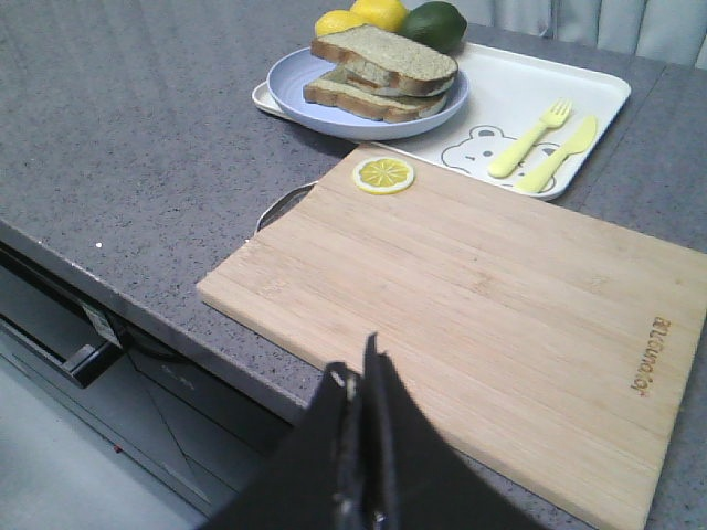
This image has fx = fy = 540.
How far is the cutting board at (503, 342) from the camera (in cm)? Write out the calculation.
True size ≈ 32.8 cm
Edges: (232, 255), (680, 400)
Size in the image = √((680 − 232)² + (400 − 255)²) = 471 px
Distance from the camera = focal length × true size ÷ size in the image = 540 × 32.8 ÷ 471 = 37.6 cm
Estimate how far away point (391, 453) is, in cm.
7.8
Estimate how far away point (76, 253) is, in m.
0.478
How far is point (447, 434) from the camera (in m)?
0.327
